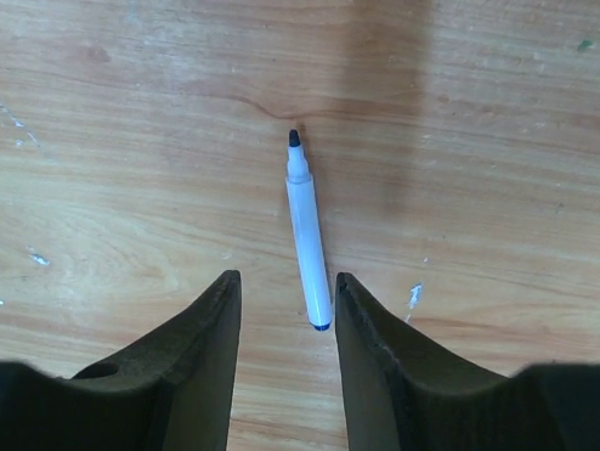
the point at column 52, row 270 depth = 203 mm.
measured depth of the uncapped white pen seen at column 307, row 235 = 169 mm.
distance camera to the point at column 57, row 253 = 197 mm.
